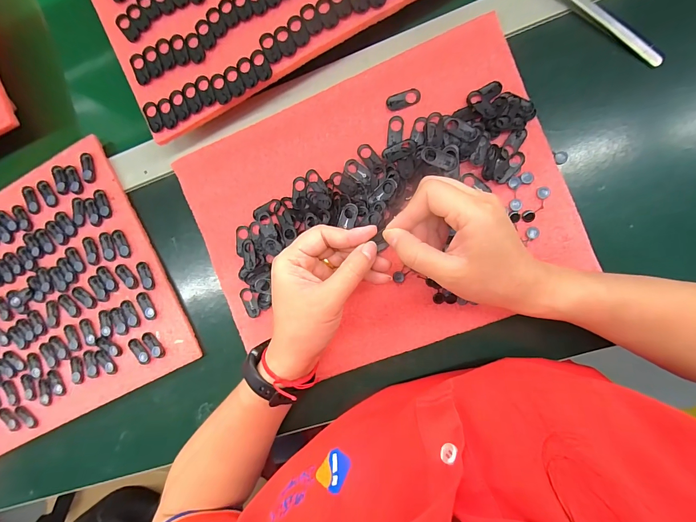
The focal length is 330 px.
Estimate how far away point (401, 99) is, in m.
0.30
